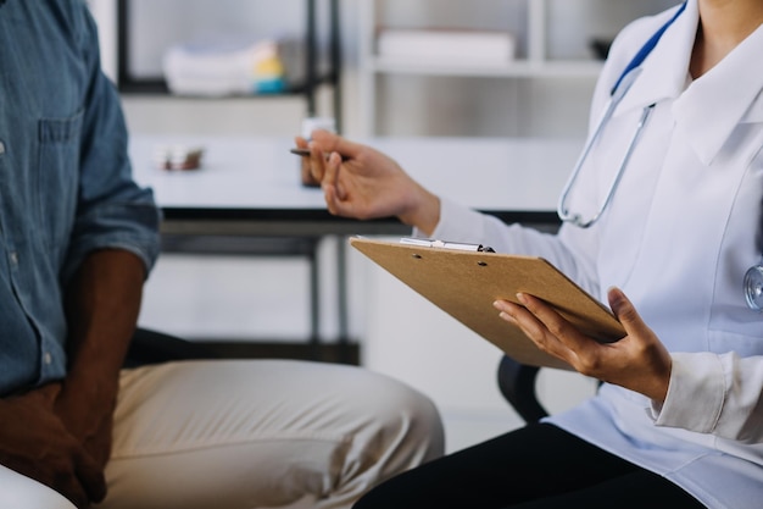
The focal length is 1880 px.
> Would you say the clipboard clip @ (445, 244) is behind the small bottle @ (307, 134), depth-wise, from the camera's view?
no
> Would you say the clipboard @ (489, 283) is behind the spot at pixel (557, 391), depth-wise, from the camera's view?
no
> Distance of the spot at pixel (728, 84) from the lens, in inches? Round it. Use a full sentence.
From the viewpoint of this photo, the spot at pixel (728, 84) is 79 inches away.
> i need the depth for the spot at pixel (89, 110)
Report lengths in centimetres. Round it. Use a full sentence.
The z-distance from the camera to the spot at pixel (89, 110) is 232 centimetres.
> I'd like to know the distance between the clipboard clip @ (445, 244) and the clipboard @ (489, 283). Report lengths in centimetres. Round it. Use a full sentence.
The real-world distance between the clipboard clip @ (445, 244) and the clipboard @ (489, 283) is approximately 6 centimetres.
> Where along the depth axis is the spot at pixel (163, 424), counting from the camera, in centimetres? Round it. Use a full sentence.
The spot at pixel (163, 424) appears at a camera distance of 221 centimetres.
